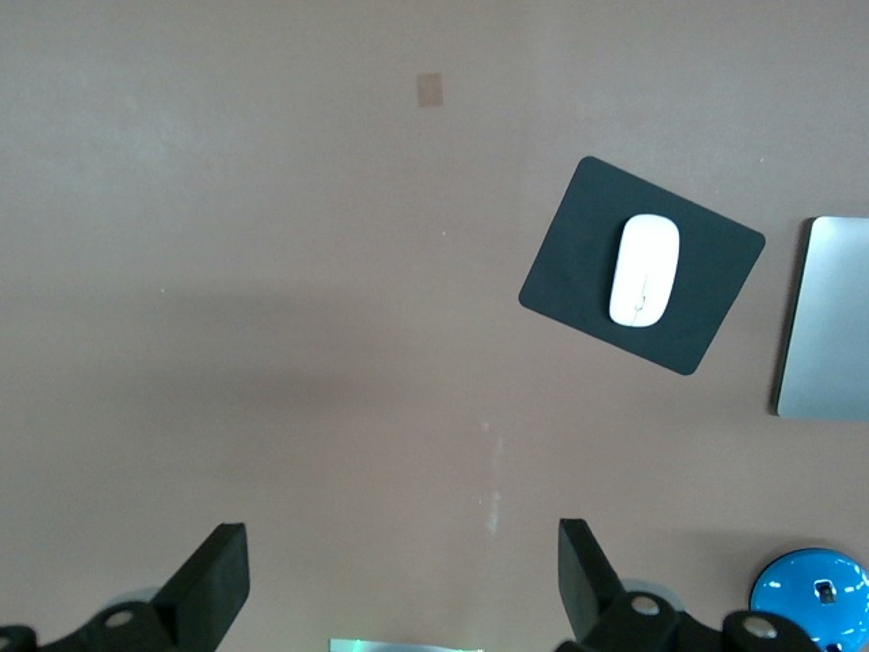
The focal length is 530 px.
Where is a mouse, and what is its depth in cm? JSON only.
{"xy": [644, 272], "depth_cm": 52.8}
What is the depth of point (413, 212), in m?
0.54
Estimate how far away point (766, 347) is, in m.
0.56
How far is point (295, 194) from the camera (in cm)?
53.7
